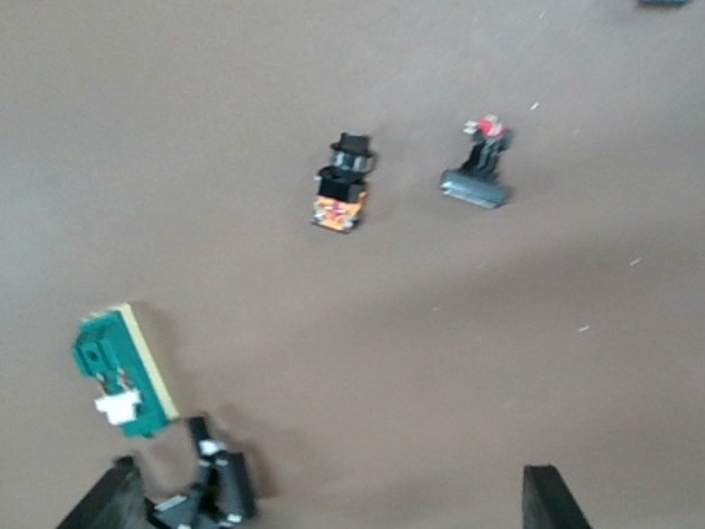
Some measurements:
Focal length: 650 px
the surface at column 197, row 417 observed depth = 0.61 m
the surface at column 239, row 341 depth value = 0.60 m
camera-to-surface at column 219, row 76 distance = 0.54 m
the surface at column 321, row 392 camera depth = 0.60 m
